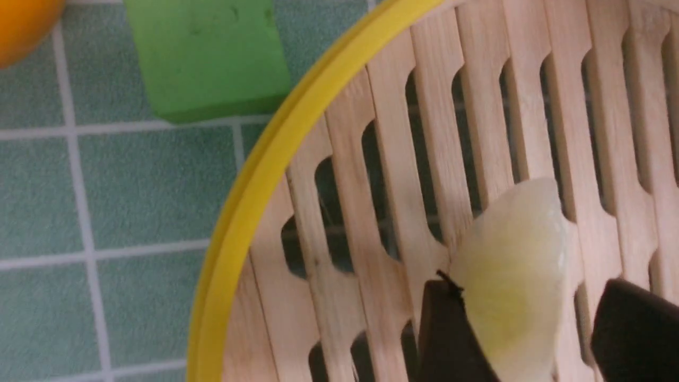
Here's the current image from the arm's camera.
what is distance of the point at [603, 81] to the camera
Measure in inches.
Approx. 5.7 in
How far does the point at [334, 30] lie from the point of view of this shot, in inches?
Approx. 6.2 in
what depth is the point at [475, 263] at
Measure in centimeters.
Approx. 13.2 cm
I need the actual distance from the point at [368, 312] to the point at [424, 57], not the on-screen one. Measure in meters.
Approx. 0.073 m
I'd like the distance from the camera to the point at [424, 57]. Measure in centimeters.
Approx. 13.4 cm
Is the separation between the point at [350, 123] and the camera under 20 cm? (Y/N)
Y
